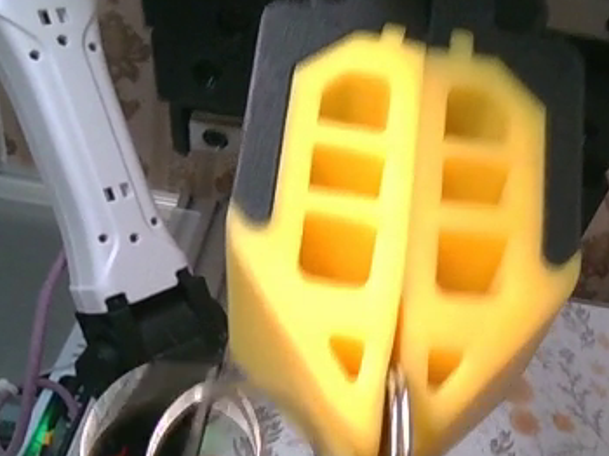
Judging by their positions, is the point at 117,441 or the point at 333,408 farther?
the point at 117,441

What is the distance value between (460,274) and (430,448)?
26 mm

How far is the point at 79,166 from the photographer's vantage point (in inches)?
16.48

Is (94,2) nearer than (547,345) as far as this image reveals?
Yes

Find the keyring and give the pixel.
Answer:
[395,442]

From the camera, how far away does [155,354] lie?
0.43m

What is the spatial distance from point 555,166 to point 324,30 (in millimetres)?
42

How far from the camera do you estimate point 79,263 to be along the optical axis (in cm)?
43.0

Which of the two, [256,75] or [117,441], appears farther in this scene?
[117,441]

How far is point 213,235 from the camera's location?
2.427 feet

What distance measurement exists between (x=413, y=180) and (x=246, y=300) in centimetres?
2.9

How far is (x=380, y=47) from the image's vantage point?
4.20 inches

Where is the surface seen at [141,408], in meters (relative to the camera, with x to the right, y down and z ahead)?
(-0.104, 0.116, 0.445)

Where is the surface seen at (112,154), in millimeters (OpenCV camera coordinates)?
(-114, -44, 429)

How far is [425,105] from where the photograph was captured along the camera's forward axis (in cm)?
10.3

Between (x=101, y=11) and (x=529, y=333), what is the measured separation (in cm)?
66.2

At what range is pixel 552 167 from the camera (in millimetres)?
100

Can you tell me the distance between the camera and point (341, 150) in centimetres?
10.0
